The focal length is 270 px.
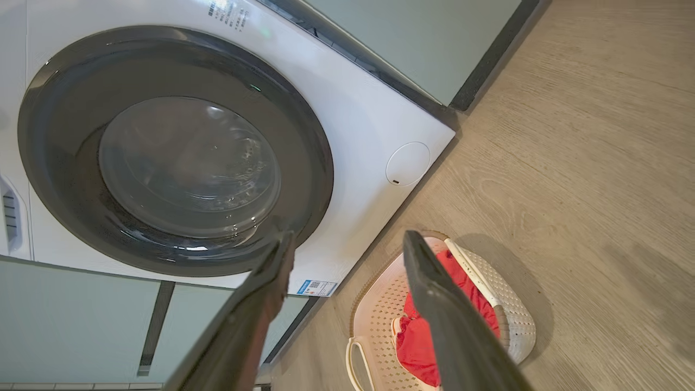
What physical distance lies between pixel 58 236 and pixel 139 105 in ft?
1.047

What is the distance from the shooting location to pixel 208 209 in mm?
560

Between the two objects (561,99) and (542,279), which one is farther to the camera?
(561,99)

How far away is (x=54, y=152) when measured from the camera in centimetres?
38.0

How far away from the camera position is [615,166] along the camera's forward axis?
37.0 cm

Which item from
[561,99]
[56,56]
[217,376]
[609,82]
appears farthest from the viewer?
[561,99]

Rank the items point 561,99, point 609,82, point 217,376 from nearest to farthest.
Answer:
point 217,376 → point 609,82 → point 561,99

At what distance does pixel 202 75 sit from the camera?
377 mm

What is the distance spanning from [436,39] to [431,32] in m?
0.018

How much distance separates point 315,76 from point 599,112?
0.462 metres

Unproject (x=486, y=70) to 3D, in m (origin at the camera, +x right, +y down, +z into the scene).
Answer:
(0.303, -0.262, 0.560)

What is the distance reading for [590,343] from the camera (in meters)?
0.338

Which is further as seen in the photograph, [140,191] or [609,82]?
[140,191]

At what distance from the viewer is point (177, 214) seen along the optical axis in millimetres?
542

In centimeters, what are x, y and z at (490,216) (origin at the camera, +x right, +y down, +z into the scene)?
(28.2, 4.5, 51.3)

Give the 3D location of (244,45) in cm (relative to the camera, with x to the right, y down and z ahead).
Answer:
(-14.8, -22.1, 39.4)

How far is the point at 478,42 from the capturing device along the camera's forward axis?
509 millimetres

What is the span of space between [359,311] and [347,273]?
0.256 meters

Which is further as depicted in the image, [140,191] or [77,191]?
[140,191]

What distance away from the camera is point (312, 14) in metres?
0.412

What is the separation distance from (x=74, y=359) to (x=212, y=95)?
0.875m

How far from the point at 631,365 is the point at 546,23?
60.6 cm

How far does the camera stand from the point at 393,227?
2.388 ft
